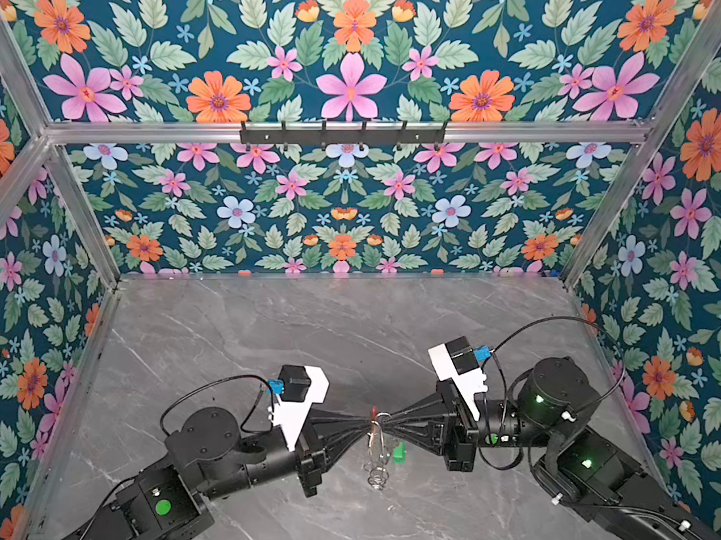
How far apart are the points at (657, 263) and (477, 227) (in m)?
0.375
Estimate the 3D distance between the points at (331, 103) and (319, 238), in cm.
33.4
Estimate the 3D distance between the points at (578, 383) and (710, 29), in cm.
72.5
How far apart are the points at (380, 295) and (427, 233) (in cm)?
18.8
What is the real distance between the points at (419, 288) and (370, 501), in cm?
55.8
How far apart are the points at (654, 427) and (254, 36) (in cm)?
107.4
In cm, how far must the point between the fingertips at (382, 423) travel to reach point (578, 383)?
21.9
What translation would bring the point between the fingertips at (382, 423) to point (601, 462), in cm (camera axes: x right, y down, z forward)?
23.0, 3.0, -6.4
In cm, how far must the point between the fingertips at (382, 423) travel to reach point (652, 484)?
28.7
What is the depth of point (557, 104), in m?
0.923
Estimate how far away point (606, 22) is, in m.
0.814
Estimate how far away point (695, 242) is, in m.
0.869
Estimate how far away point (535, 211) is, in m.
1.127
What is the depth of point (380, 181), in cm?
106.1
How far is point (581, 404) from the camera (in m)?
0.486
